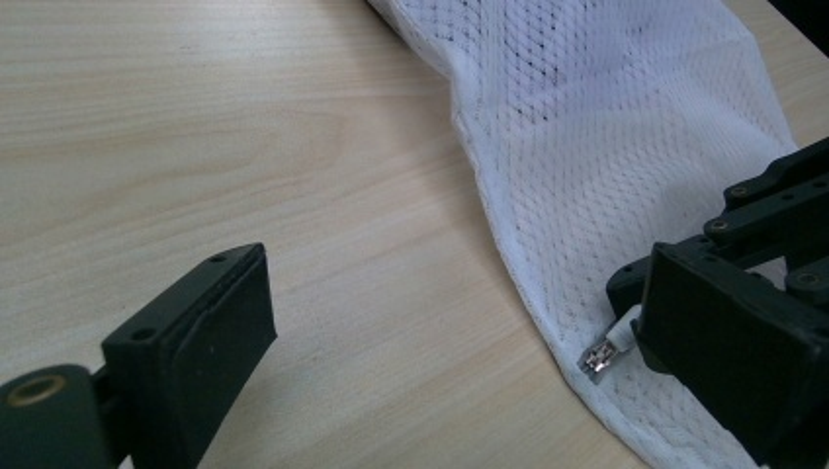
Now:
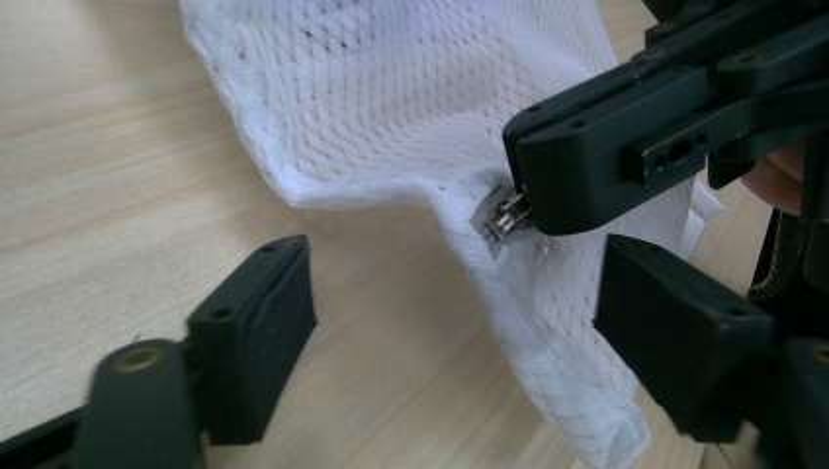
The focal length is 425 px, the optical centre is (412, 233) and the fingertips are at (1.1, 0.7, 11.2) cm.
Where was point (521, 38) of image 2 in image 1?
[690, 104]
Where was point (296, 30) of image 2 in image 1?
[511, 108]
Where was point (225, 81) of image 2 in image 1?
[474, 150]
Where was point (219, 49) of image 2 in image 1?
[474, 129]
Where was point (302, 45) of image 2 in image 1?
[515, 120]
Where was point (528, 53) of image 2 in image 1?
[698, 119]
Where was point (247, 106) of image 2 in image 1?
[486, 169]
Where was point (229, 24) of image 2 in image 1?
[483, 111]
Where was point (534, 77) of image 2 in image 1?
[704, 143]
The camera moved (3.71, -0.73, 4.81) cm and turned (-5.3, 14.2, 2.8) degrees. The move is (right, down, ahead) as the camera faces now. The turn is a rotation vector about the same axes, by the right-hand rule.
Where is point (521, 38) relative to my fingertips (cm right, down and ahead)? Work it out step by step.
Match in image 1: (690, 104)
Lens distortion: small, but the point shifts too little to triangulate reliably
Depth by eye ≈ 22.9 cm
Right of the camera = (x − centre x) × depth ÷ focal length = (521 − 412) × 22.9 ÷ 425 = 5.9 cm
Down from the camera = (y − centre y) × depth ÷ focal length = (38 − 233) × 22.9 ÷ 425 = -10.5 cm
Offset = (right, down, depth) − fingertips = (5.9, -10.5, 22.9) − (1.1, 0.7, 11.2) = (4.8, -11.2, 11.7) cm
Is that point where the fingertips would close? no
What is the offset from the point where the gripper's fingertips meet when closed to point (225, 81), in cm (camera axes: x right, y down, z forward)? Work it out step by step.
Match in image 1: (474, 150)
Lens distortion: small
With the camera's turn undone = (474, 150) rotated by (5.3, -14.2, -2.8) degrees = (363, 108)
Parallax in x = 363 − 225 = 138 px
Pixels from centre = 363 − 412 = -49 px
Depth = (focal length × move right − pixels from centre × move ahead) ÷ parallax = (425 × 3.71 − (-49) × 4.81) ÷ 138 = (1576.75 − (-235.69)) ÷ 138 = 1812.44 ÷ 138 = 13.1 cm
Right of the camera = (x − centre x) × depth ÷ focal length = (225 − 412) × 13.1 ÷ 425 = -5.8 cm
Down from the camera = (y − centre y) × depth ÷ focal length = (81 − 233) × 13.1 ÷ 425 = -4.7 cm
Offset = (right, down, depth) − fingertips = (-5.8, -4.7, 13.1) − (1.1, 0.7, 11.2) = (-6.9, -5.4, 1.9) cm
Is that point where the fingertips would close? no
